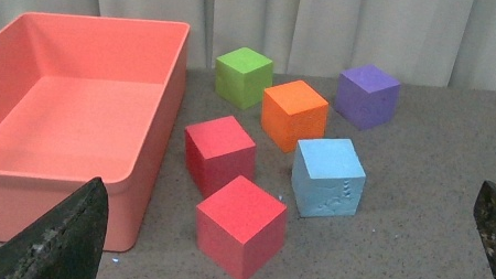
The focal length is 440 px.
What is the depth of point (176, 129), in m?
0.582
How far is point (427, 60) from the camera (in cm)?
69.0
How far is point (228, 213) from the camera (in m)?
0.384
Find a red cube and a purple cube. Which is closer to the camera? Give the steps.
Red cube: pixel (241, 223), depth ~ 37.6 cm
Purple cube: pixel (366, 94), depth ~ 57.1 cm
Compare the depths: 37.6 < 57.1
Closer to the camera: red cube
